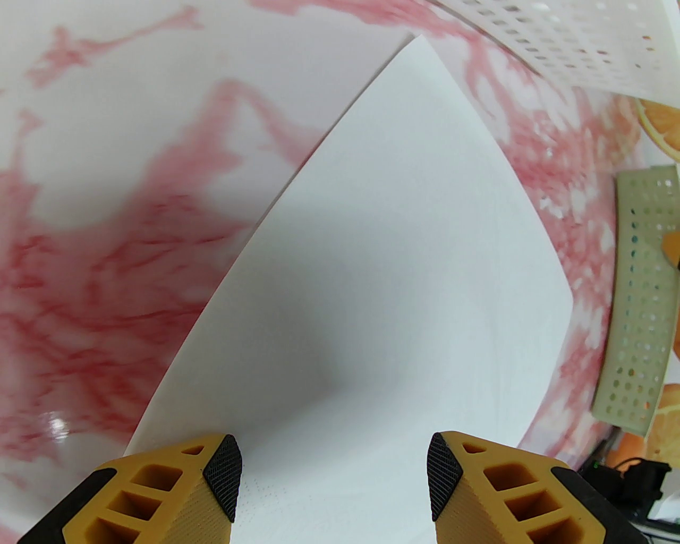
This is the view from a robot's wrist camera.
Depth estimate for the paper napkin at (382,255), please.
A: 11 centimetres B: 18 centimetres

A

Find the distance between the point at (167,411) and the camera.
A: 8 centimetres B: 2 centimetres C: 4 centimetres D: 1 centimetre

A

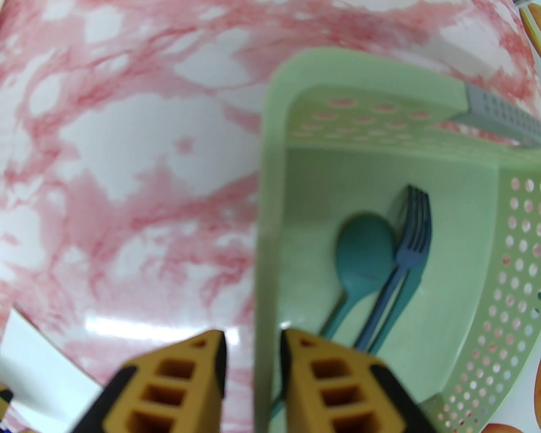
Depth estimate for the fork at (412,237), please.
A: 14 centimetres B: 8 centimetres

A

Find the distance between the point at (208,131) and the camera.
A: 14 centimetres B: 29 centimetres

A

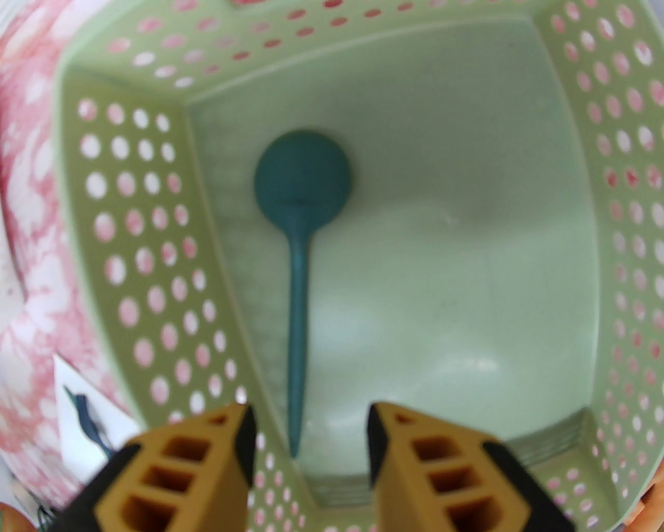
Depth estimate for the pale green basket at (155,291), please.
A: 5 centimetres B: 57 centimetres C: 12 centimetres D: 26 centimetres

C

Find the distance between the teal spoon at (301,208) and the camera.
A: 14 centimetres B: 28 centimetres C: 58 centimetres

A

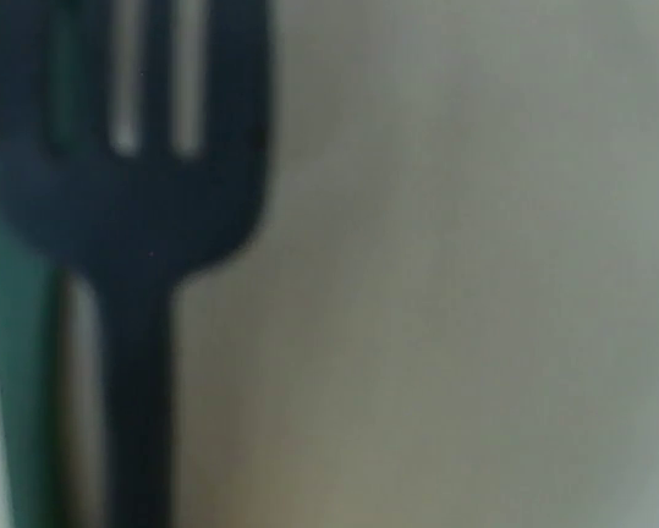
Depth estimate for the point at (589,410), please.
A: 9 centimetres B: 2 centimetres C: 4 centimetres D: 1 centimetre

A

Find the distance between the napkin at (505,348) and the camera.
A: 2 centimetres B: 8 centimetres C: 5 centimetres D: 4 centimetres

B

